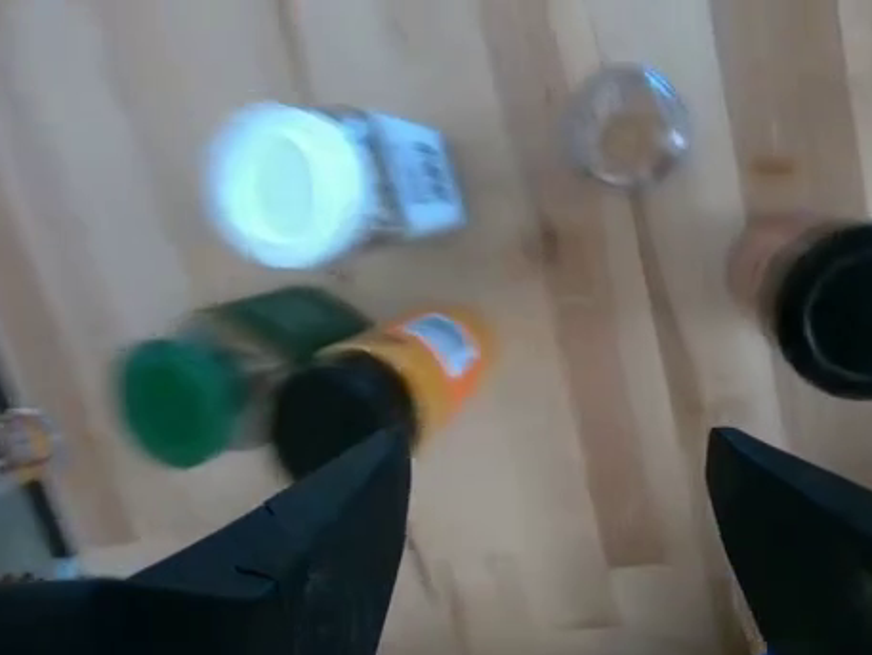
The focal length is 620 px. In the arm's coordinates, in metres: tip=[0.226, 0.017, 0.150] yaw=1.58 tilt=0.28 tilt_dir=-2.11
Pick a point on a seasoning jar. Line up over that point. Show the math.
Seasoning jar: at (332, 180)
Going straight down, the gripper lands at: (619, 309)
Gap right in the picture ≈ -0.077 m
Gap up in the picture ≈ 0.050 m
Picture right, in the arm's axes = (cos(yaw), sin(yaw)) = (cos(1.58), sin(1.58)) = (-0.009, 1.000)
Picture up, in the arm's axes = (-sin(yaw), cos(yaw)) = (-1.000, -0.009)
Move = gap right × picture right + gap up × picture up = -0.077 × (-0.009, 1.000) + 0.050 × (-1.000, -0.009) = (-0.049, -0.077) m
Goal = tip + move = (0.226, 0.017) + (-0.049, -0.077) = (0.177, -0.060) m
Length of the move = √((-0.049)² + (-0.077)²) = 0.091 m
Lined up before moving (within 0.02 m)? 0.091 ≥ 0.02, so no
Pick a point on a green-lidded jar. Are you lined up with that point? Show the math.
Green-lidded jar: at (201, 375)
Going straight down, the gripper lands at: (619, 309)
Gap right in the picture ≈ -0.125 m
Gap up in the picture ≈ -0.010 m
Picture right, in the arm's axes = (cos(yaw), sin(yaw)) = (cos(1.58), sin(1.58)) = (-0.009, 1.000)
Picture up, in the arm's axes = (-sin(yaw), cos(yaw)) = (-1.000, -0.009)
Move = gap right × picture right + gap up × picture up = -0.125 × (-0.009, 1.000) + (-0.010) × (-1.000, -0.009) = (0.011, -0.125) m
Goal = tip + move = (0.226, 0.017) + (0.011, -0.125) = (0.237, -0.108) m
Length of the move = √(0.011² + (-0.125)²) = 0.125 m
Lined up (within 0.02 m)? 0.125 ≥ 0.02, so no
